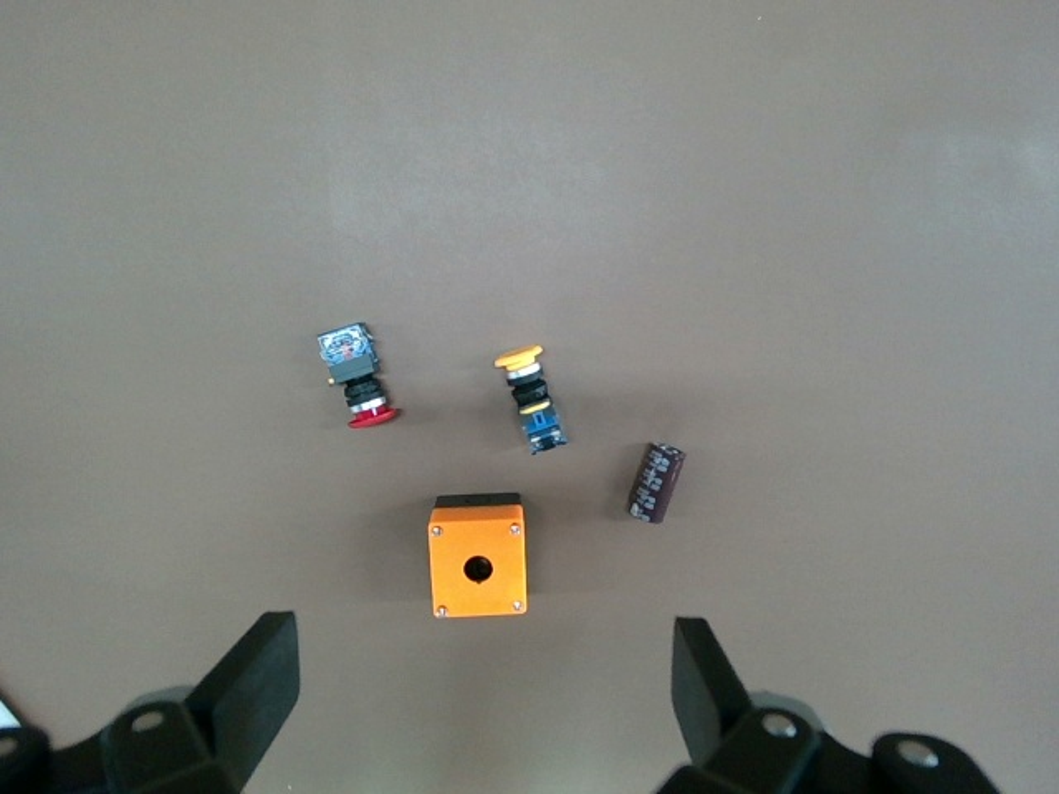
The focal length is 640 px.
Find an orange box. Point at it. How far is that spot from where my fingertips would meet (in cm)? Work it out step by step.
Where the fingertips would meet: pixel (491, 632), depth ≈ 16.4 cm
Orange box: pixel (475, 530), depth ≈ 48.2 cm
Forward = object depth − fingertip depth = 48.2 − 16.4 = 31.8 cm
Right of the fingertips ≈ -3.3 cm
Down from the fingertips ≈ 3.8 cm
Distance = √(forward² + right² + down²) = √(31.8² + (-3.3)² + 3.8²) = 32.2 cm
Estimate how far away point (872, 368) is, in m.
0.537
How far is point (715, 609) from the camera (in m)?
0.575
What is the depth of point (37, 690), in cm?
55.6
